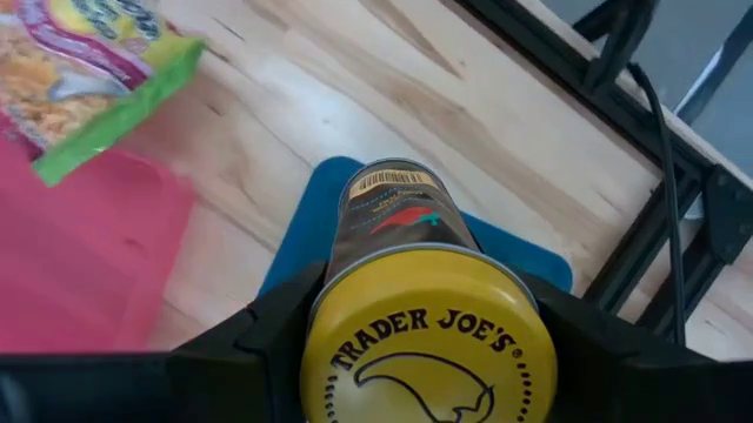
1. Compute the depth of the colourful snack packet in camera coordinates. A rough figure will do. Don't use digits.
two hundred sixteen millimetres
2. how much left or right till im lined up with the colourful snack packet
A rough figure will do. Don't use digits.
one hundred seventy millimetres to the left
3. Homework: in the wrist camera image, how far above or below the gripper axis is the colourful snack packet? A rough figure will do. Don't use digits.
sixty-two millimetres up
